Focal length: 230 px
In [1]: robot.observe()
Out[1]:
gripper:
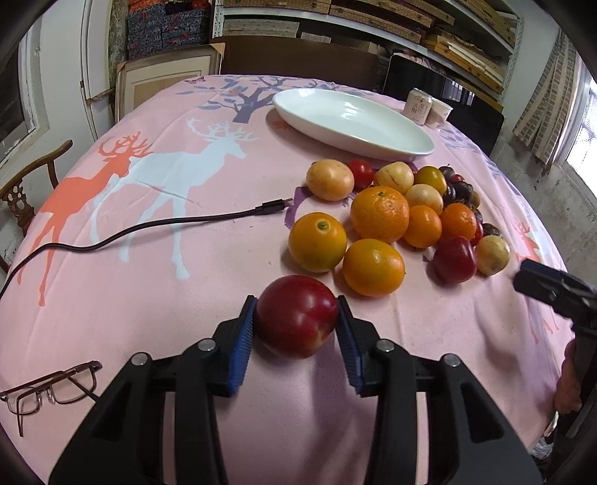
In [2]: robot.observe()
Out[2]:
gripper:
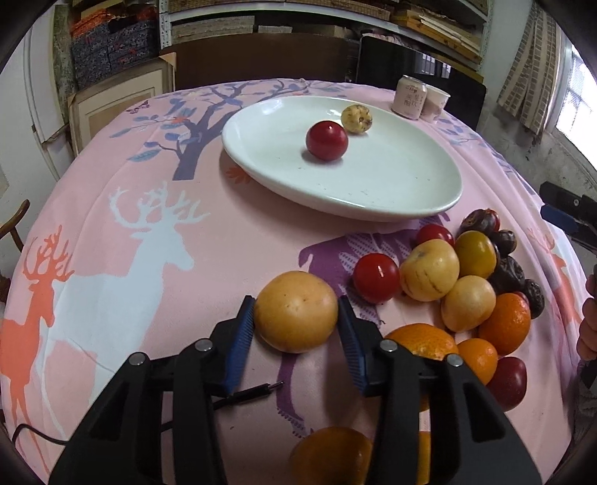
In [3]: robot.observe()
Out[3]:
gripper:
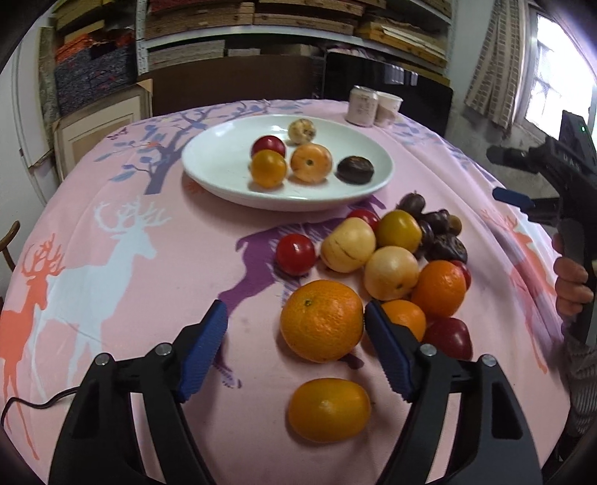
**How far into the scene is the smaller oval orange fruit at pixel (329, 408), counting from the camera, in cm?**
8.3cm

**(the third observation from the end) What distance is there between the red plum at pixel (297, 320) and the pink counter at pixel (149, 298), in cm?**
9.5cm

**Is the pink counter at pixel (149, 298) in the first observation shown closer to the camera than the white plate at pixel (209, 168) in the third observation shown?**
Yes

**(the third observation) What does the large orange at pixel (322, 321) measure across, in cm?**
4.5cm

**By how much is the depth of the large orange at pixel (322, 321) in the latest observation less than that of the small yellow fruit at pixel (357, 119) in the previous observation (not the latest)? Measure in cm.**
13.8cm

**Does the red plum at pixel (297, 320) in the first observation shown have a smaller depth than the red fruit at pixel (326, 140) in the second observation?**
Yes

